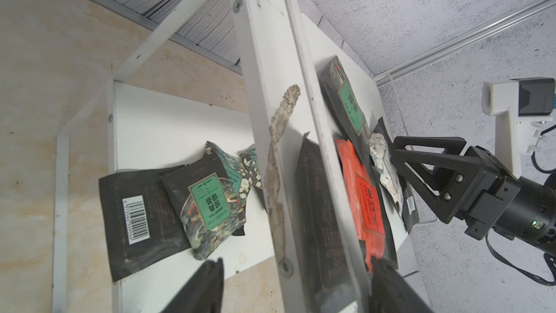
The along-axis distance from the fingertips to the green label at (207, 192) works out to 14 cm.
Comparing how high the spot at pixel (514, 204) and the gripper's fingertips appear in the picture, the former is higher.
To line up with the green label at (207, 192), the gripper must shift left.
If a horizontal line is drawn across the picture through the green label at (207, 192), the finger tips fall below it.
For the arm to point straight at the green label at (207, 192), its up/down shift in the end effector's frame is 9 cm down.
